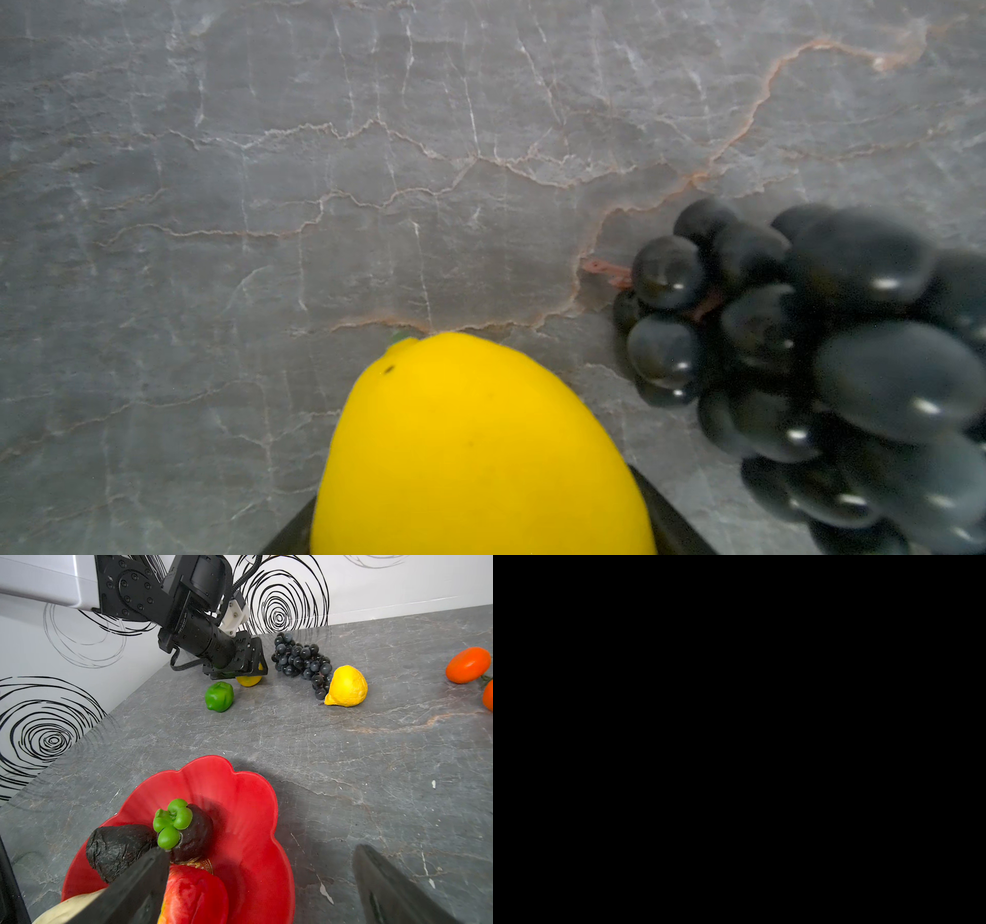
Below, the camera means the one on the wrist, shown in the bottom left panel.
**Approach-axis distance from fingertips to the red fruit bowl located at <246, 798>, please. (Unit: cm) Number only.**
12.2

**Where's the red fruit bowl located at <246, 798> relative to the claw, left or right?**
left

